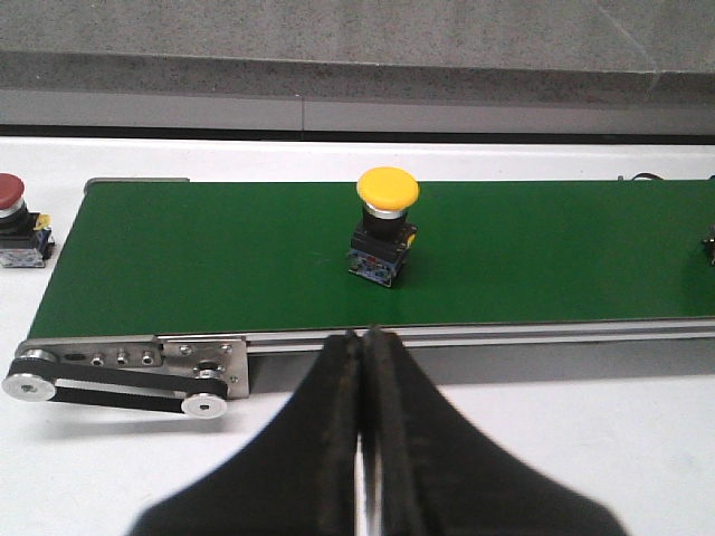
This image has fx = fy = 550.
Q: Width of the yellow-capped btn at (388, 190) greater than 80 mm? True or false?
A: false
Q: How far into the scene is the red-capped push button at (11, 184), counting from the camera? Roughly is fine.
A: 411 mm
